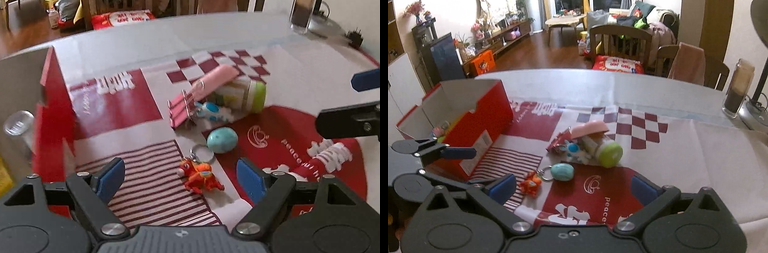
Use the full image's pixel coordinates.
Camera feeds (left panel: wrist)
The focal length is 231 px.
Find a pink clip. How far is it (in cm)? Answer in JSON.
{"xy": [202, 93], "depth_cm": 30.7}
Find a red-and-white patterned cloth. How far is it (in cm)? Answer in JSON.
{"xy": [122, 101], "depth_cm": 33.8}
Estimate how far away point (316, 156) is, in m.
0.265
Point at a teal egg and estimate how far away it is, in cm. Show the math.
Position in the image: (222, 140)
Endpoints: (206, 144), (237, 136)
Size in the image = sqrt((237 - 206)^2 + (144 - 136)^2) = 32 px
True size ≈ 4.0 cm
Distance from the camera = focal length * true size / size in the image = 231 * 4.0 / 32 = 28.9 cm
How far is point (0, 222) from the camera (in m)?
0.050
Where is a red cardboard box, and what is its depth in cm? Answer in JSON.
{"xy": [53, 98], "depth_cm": 21.6}
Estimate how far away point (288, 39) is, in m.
0.542
